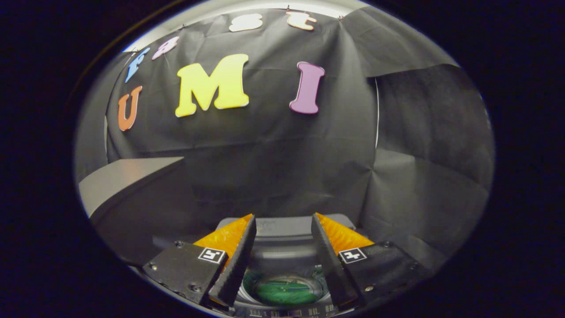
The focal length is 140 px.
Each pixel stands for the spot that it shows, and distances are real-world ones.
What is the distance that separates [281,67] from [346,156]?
54.5 centimetres

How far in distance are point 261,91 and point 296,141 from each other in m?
0.292

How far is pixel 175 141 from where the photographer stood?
1.654 feet

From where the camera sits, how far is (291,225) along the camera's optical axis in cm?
32.1

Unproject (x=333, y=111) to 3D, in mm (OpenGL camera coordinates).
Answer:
(211, 255, -589)

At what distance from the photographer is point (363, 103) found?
1.766 ft

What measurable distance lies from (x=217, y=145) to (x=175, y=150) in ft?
0.764

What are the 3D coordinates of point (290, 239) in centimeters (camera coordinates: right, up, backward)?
(0.9, -20.1, -27.1)

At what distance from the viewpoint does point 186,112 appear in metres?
0.466

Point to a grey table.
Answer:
(128, 176)

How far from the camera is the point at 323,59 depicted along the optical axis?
1.585ft

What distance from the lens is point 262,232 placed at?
29.2 centimetres

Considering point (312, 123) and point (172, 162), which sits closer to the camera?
point (172, 162)

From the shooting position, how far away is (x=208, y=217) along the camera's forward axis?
69.1cm

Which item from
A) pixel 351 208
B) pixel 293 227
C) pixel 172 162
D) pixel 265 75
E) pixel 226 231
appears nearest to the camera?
pixel 226 231

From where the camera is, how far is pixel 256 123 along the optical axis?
56.0 cm

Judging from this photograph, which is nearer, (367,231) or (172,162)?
(172,162)

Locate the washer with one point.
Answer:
(282, 247)

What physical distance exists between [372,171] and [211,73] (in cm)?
89.2
